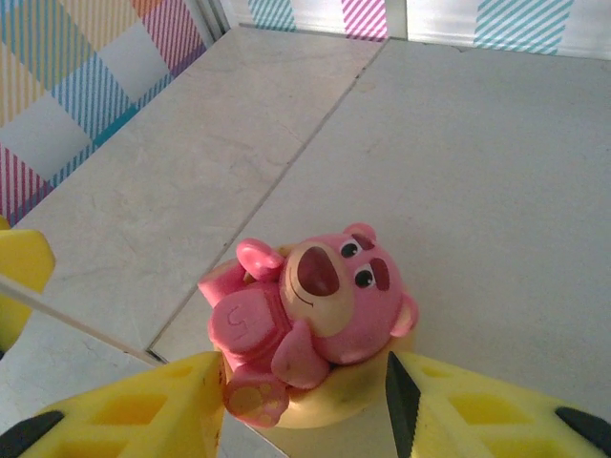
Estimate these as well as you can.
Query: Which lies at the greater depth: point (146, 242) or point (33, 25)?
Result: point (33, 25)
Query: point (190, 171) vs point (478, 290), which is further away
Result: point (190, 171)
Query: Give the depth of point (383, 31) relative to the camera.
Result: approximately 19.4 inches
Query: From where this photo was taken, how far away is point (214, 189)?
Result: approximately 16.3 inches
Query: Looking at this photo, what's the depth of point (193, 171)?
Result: approximately 17.3 inches
